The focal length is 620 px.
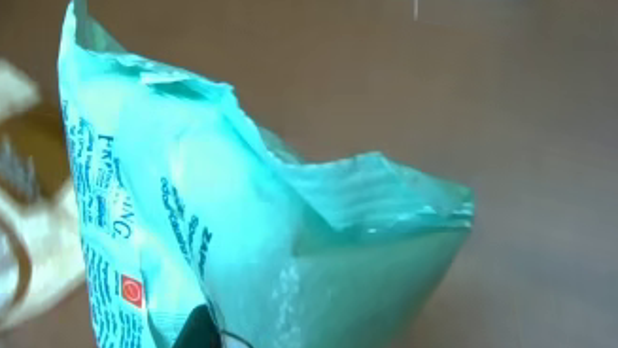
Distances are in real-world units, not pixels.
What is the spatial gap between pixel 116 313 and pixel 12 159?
0.823 ft

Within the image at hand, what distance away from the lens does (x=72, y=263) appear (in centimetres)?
31.3

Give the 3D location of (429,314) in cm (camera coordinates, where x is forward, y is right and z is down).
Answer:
(28.6, 5.3, 6.2)

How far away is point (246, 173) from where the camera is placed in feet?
0.255

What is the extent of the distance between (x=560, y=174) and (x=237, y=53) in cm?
17.7

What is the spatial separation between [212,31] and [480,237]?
0.184 metres

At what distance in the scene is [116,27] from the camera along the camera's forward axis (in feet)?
1.199

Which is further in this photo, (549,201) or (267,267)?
(549,201)

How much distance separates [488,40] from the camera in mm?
313

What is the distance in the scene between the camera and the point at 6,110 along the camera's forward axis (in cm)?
35.0

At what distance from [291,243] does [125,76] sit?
0.043 m

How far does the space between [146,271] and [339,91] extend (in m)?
0.234

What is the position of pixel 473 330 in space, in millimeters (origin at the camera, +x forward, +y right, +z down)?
(281, 71, 67)

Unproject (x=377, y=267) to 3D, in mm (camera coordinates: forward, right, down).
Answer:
(75, 8, 11)

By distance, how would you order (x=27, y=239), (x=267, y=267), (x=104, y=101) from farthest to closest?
(x=27, y=239) → (x=104, y=101) → (x=267, y=267)

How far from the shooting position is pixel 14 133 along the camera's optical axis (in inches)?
13.32

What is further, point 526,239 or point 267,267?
point 526,239

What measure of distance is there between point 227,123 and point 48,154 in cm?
28.2

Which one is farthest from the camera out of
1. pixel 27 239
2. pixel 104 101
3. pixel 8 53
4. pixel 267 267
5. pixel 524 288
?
pixel 8 53

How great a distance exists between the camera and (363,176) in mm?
77

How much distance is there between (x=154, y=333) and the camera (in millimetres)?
105

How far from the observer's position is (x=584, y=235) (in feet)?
0.923
